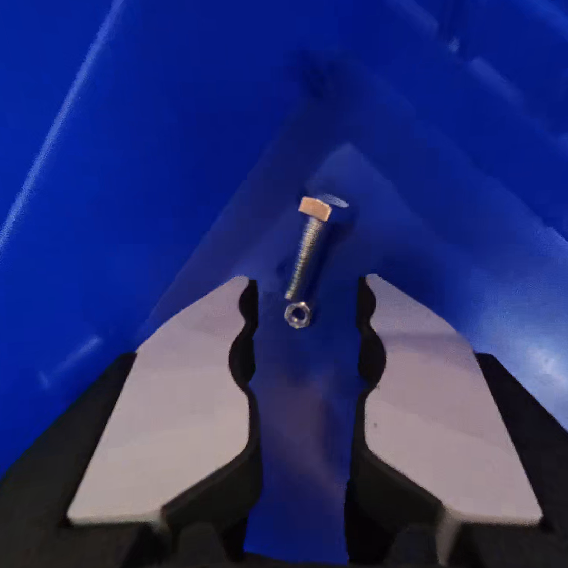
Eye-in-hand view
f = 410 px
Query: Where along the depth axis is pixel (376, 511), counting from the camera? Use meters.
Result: 0.070
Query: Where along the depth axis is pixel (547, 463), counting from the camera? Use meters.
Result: 0.064
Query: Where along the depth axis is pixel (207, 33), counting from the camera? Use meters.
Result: 0.094
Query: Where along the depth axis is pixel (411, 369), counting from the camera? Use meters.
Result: 0.086
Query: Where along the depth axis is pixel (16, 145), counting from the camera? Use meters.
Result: 0.082
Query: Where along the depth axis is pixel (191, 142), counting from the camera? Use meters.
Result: 0.117
